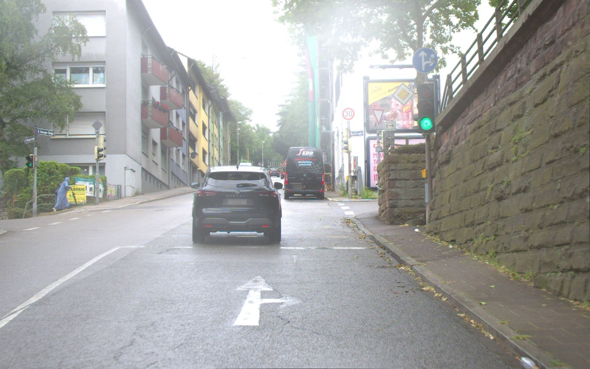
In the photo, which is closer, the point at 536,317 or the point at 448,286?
the point at 536,317

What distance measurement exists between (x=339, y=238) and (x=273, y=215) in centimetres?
303

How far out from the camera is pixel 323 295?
42.7 feet

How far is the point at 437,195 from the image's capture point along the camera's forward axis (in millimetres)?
23918

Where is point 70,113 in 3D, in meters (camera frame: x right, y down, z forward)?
(-11.51, -3.45, 54.38)

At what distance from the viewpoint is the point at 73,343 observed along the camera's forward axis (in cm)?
916

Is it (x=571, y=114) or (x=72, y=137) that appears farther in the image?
(x=72, y=137)

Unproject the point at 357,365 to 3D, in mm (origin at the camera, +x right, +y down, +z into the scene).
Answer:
(513, 1455, 8360)

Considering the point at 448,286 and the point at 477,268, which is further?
the point at 477,268

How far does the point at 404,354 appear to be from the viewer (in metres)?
8.88

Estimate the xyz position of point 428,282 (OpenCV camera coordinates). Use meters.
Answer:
(1.89, 1.41, 14.73)

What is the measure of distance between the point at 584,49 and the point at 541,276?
111 inches

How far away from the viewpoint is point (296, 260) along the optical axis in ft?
58.6

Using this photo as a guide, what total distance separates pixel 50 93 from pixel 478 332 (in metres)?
47.4

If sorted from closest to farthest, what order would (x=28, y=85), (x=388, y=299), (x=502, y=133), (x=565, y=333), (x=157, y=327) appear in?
(x=565, y=333) < (x=157, y=327) < (x=388, y=299) < (x=502, y=133) < (x=28, y=85)

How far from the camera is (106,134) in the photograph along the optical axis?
57813mm

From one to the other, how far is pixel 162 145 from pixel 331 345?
198 feet

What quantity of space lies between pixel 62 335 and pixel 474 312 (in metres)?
4.29

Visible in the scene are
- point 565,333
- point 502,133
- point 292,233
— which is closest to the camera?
point 565,333

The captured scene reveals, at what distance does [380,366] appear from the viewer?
8351 mm

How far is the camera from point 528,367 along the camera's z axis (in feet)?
27.3

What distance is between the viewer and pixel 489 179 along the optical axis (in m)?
17.5

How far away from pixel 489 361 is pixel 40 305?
5527mm
